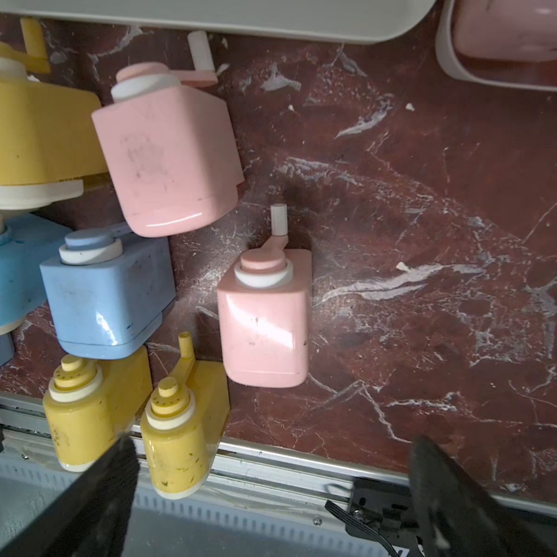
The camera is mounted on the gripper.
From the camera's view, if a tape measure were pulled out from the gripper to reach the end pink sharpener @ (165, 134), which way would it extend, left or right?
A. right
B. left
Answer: B
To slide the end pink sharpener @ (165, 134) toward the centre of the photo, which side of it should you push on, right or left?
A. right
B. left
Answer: B
